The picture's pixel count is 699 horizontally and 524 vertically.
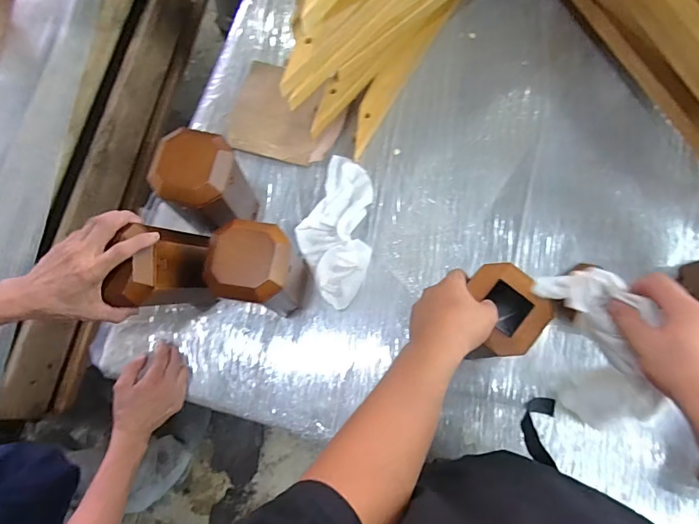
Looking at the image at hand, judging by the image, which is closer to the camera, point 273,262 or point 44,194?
point 273,262

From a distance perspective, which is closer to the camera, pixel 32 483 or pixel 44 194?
pixel 32 483

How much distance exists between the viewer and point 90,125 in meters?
0.899

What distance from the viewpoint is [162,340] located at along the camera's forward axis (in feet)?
2.176

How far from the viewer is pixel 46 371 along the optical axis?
2.854 feet

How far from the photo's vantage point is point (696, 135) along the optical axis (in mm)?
698

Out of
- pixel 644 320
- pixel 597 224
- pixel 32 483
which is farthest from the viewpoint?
pixel 597 224

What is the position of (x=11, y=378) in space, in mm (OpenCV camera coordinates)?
(-647, 222, 820)

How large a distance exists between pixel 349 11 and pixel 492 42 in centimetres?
34.8

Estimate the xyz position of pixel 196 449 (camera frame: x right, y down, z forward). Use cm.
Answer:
(-48.8, 59.8, 137.5)

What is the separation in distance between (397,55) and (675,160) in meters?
0.502

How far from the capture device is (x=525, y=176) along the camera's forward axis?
73.2 centimetres

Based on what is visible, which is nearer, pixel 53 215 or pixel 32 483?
pixel 32 483

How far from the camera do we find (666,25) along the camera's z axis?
642 millimetres

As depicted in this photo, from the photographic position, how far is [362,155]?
2.409 ft

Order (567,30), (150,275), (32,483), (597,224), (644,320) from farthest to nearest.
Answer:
(567,30)
(597,224)
(32,483)
(150,275)
(644,320)

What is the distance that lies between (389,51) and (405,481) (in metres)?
0.643

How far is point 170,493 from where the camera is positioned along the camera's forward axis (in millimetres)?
1333

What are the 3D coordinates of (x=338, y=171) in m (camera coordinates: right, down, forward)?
(-0.018, -0.153, 0.729)

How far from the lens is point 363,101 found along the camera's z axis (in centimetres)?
73.9

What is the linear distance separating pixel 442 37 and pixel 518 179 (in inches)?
12.30

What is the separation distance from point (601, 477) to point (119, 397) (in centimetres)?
69.7

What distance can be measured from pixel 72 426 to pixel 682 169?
1.729m
